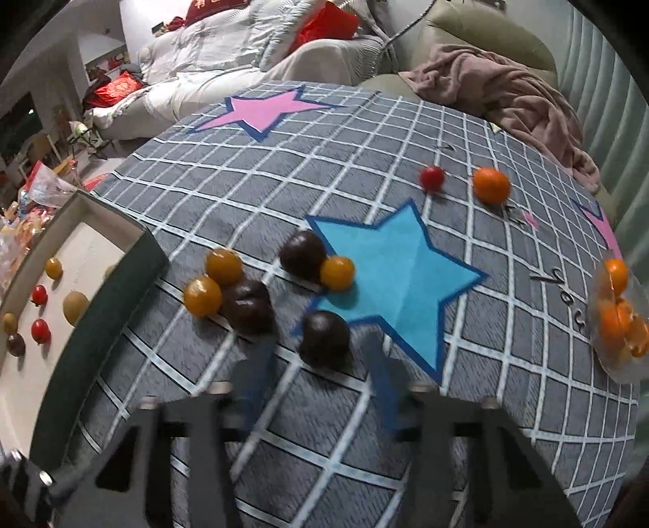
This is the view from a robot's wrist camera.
Say the depth of the orange. Use cm. 16.9 centimetres
Before I do anything, I need to know how wide the dark round fruit is. Use cm. 2.2 centimetres
Tell which is farther away: the blue star or the red tomato. the red tomato
Give the depth of the dark round fruit relative to the camera. Use cm. 11.0 centimetres
